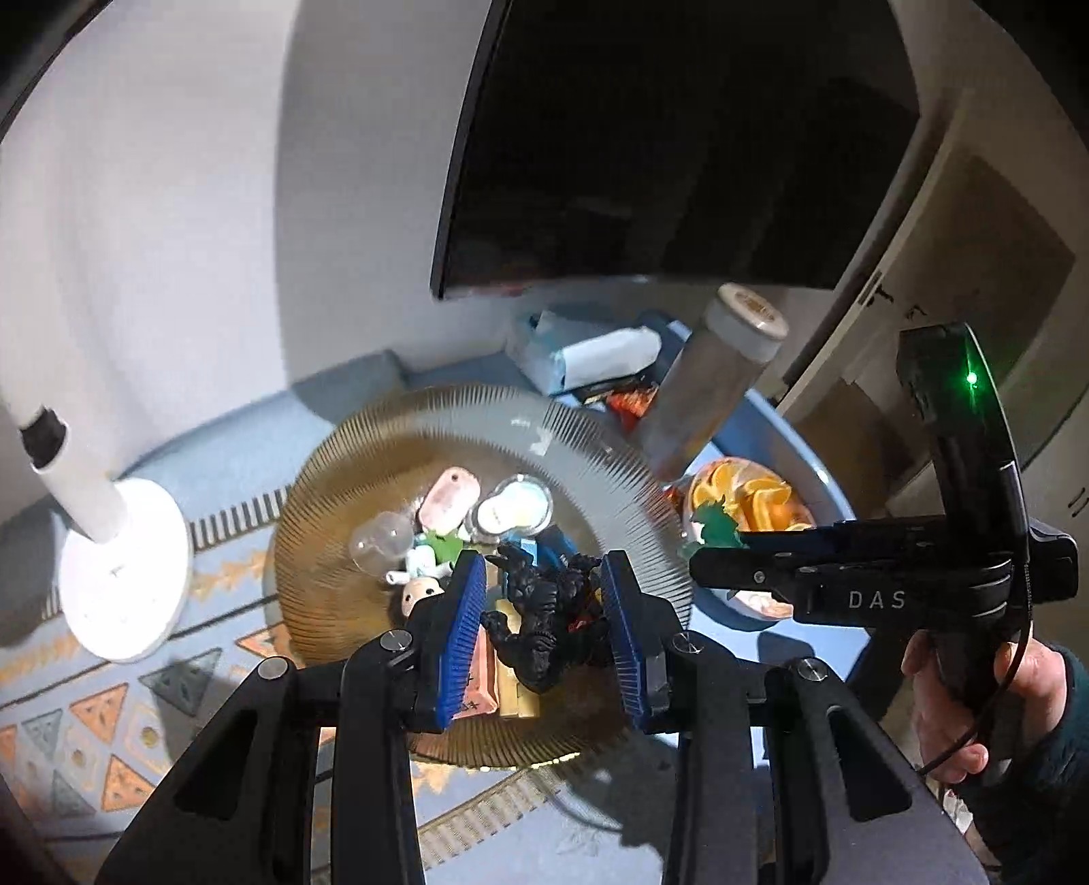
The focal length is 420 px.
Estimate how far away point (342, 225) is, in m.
0.252
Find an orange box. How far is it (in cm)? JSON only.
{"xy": [480, 688], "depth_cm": 20.5}
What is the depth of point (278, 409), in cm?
33.0
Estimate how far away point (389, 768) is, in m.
0.049
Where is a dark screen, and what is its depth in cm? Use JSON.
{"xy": [681, 137], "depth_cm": 22.8}
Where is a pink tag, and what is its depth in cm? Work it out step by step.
Location: (450, 501)
Edges: (430, 489), (465, 515)
Size in pixels = √((465 - 430)² + (515 - 489)²) = 44 px
True size ≈ 3.5 cm
Depth = focal length · true size / size in pixels = 420 · 3.5 / 44 = 33.4 cm
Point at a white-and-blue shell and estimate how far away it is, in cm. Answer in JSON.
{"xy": [511, 511], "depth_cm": 32.2}
